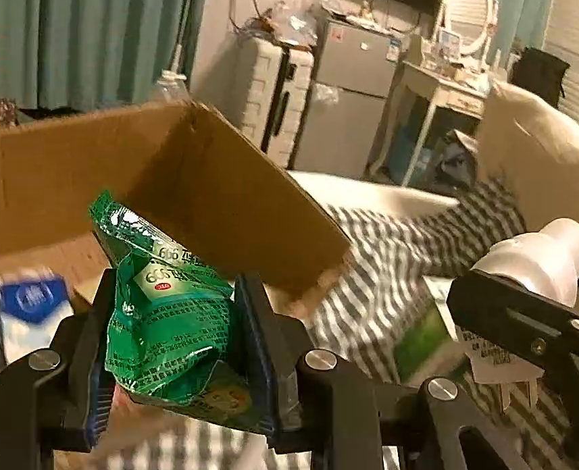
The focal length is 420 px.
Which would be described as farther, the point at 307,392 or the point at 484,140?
the point at 484,140

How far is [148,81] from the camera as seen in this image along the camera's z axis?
2.003 meters

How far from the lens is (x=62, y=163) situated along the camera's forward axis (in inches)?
12.34

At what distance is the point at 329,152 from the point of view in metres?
2.013

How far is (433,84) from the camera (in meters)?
1.909

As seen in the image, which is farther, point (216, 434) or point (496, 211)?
point (496, 211)

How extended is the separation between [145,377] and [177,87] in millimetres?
1664

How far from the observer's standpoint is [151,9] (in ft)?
5.856

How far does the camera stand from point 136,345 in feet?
0.310

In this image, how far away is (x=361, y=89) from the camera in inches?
73.35

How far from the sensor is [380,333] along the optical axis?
0.455m

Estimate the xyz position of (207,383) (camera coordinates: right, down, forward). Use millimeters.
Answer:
(-18, 37, 97)

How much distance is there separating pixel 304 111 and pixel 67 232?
1.628 meters

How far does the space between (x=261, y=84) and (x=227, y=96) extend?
16.82 inches

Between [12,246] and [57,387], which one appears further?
[12,246]

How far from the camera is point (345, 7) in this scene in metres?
1.951

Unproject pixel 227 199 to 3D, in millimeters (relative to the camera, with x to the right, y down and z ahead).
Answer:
(-61, -35, 404)

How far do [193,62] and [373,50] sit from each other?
91.8 cm

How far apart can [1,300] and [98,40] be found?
2.040 meters

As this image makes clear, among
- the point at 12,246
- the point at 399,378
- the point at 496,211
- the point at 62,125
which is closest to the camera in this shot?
the point at 62,125

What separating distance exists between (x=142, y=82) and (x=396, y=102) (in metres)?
1.404

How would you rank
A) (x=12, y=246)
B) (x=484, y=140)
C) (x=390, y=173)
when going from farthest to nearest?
(x=390, y=173), (x=484, y=140), (x=12, y=246)

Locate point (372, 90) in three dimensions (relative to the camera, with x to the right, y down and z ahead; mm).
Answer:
(422, -663, 1886)
